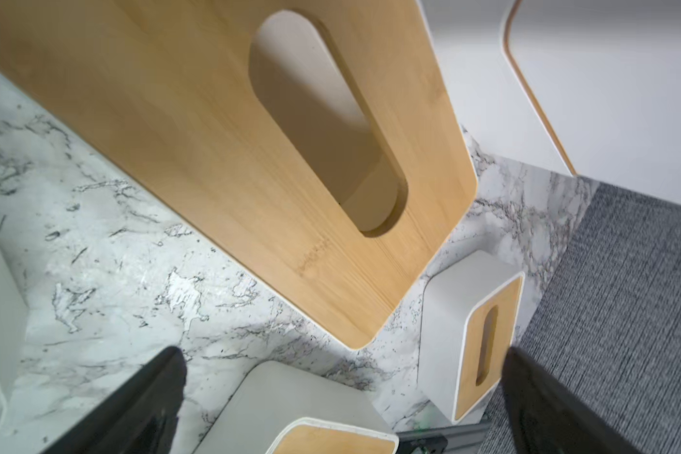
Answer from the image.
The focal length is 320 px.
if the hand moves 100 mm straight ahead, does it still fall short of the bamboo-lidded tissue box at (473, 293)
Yes

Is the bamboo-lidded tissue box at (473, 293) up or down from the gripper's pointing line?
Down

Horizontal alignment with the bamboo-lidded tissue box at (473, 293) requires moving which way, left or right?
Right

